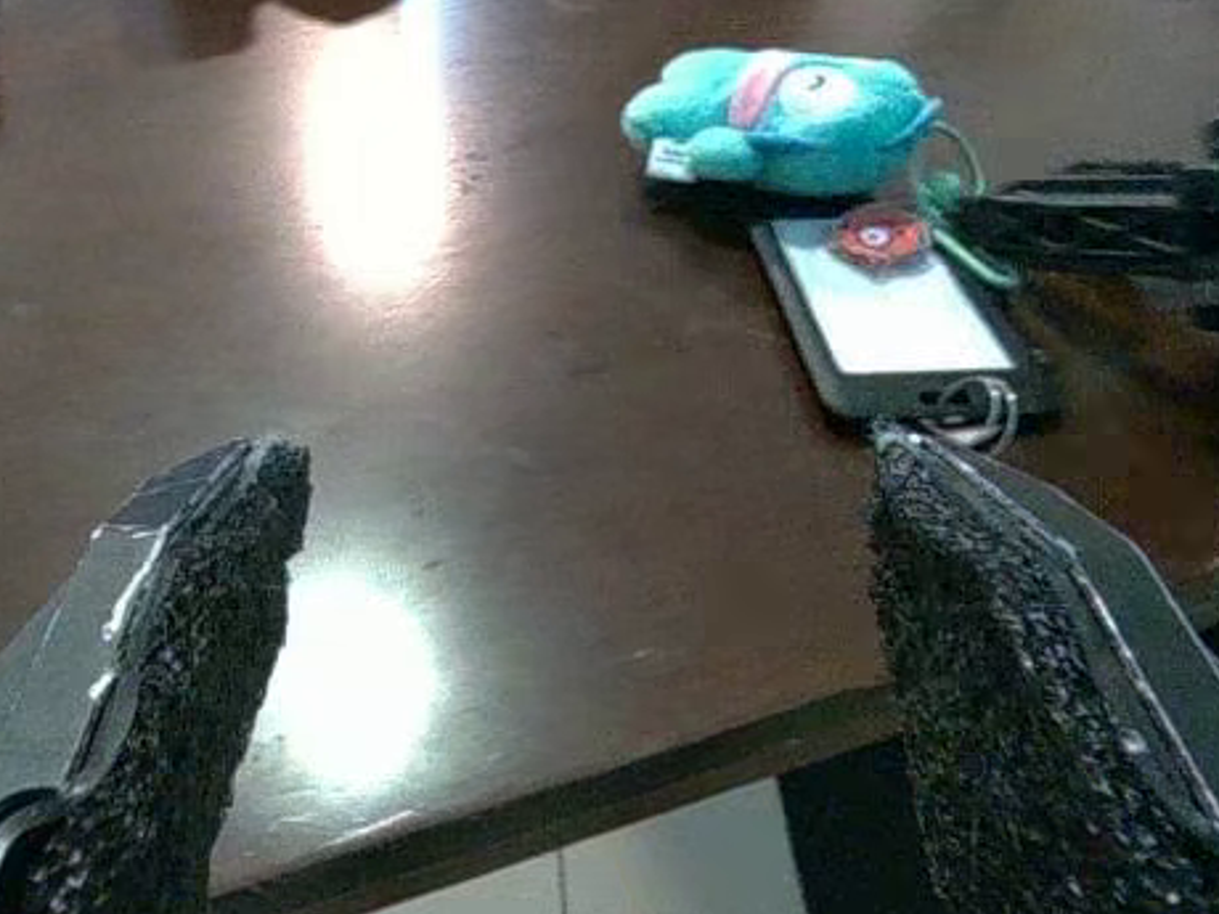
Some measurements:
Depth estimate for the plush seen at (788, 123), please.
roughly 34.4 cm
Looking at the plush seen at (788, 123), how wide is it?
roughly 4.7 cm
